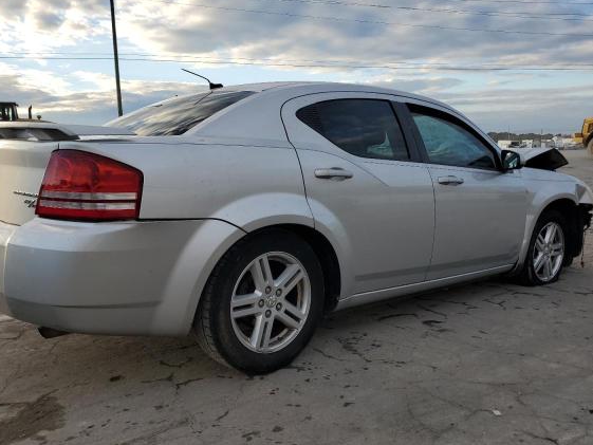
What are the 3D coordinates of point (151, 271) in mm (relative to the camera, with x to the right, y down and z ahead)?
(-648, 218, 2617)

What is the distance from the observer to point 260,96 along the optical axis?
10.7ft

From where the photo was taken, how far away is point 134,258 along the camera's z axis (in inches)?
101

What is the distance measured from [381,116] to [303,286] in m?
1.29

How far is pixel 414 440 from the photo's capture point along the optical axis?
7.79 feet

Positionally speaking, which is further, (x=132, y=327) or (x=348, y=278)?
(x=348, y=278)

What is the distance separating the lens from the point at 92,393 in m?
2.87

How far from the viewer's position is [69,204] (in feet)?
8.38

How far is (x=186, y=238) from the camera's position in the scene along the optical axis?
8.77 feet

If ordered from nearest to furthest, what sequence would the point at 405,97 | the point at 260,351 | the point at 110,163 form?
the point at 110,163
the point at 260,351
the point at 405,97

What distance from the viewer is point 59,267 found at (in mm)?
2482

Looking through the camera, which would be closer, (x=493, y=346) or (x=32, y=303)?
(x=32, y=303)

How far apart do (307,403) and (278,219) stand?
35.4 inches

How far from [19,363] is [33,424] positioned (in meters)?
0.84

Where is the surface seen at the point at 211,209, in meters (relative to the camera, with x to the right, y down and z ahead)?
(-0.40, -0.06, 2.74)

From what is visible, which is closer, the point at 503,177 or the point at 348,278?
the point at 348,278

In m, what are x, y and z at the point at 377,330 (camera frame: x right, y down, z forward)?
(0.53, 0.70, 3.78)

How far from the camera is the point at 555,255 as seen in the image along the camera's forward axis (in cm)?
507

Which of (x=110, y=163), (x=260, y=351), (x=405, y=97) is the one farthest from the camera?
(x=405, y=97)

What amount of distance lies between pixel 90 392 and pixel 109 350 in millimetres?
591

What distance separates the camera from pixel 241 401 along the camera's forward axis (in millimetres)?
2756

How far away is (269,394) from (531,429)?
3.86 ft

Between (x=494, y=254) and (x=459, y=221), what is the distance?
1.92 feet
